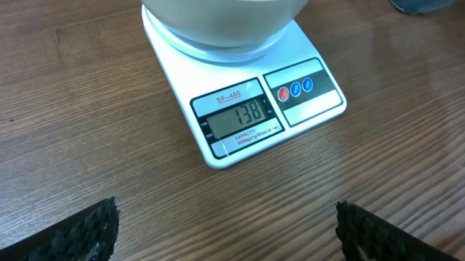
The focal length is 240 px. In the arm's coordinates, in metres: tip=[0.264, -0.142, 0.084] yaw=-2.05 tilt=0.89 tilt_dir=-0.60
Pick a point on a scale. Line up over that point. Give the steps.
Scale: at (257, 93)
Going straight down, the gripper lands at: (213, 224)
Offset right in the picture ≈ 0.033 m
Offset up in the picture ≈ 0.108 m
Picture right, in the arm's axes = (cos(yaw), sin(yaw)) = (cos(-2.05), sin(-2.05)) = (-0.461, -0.887)
Picture up, in the arm's axes = (-sin(yaw), cos(yaw)) = (0.887, -0.461)
Move = offset right × picture right + offset up × picture up = 0.033 × (-0.461, -0.887) + 0.108 × (0.887, -0.461) = (0.081, -0.079) m
Target = tip + move = (0.264, -0.142) + (0.081, -0.079) = (0.345, -0.221) m
Distance to move = √(0.081² + (-0.079)²) = 0.113 m
Already lined up (within 0.02 m)? 0.113 ≥ 0.02, so no
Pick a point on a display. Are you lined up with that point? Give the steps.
Display: at (240, 117)
Going straight down, the gripper lands at: (213, 224)
Offset right in the picture ≈ 0.017 m
Offset up in the picture ≈ 0.084 m
Picture right, in the arm's axes = (cos(yaw), sin(yaw)) = (cos(-2.05), sin(-2.05)) = (-0.461, -0.887)
Picture up, in the arm's axes = (-sin(yaw), cos(yaw)) = (0.887, -0.461)
Move = offset right × picture right + offset up × picture up = 0.017 × (-0.461, -0.887) + 0.084 × (0.887, -0.461) = (0.067, -0.054) m
Target = tip + move = (0.264, -0.142) + (0.067, -0.054) = (0.331, -0.196) m
Distance to move = √(0.067² + (-0.054)²) = 0.086 m
Lined up (within 0.02 m)? 0.086 ≥ 0.02, so no
